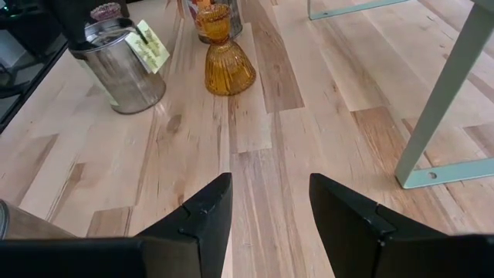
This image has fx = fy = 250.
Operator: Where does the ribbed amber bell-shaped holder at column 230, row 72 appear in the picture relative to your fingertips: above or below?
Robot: above
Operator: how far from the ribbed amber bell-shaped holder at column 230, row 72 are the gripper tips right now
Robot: 22.6 centimeters
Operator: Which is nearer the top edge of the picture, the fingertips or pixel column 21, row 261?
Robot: the fingertips
